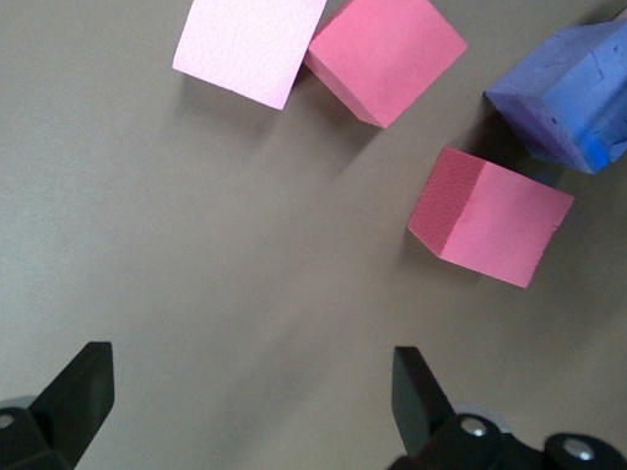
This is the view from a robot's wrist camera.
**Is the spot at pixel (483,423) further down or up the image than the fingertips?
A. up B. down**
B

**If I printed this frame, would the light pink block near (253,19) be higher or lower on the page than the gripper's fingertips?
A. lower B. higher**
B

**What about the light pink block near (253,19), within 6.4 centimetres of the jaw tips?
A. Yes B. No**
B

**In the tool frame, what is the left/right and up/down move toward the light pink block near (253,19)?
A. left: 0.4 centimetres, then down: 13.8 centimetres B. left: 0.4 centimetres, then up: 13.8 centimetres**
B

